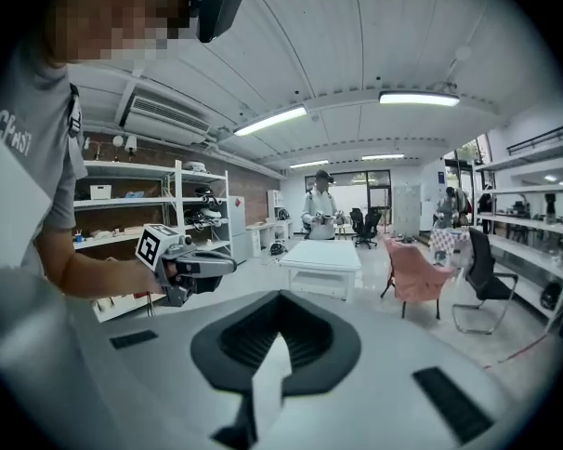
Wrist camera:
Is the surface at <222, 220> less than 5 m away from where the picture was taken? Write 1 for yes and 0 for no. 1
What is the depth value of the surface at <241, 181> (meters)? ~3.755 m.
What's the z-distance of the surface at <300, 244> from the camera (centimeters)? ~156.2 cm.
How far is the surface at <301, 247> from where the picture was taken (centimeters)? ~140.6 cm.
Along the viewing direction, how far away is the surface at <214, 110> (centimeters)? ~169.9 cm.
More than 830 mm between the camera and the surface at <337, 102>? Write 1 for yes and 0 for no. 1
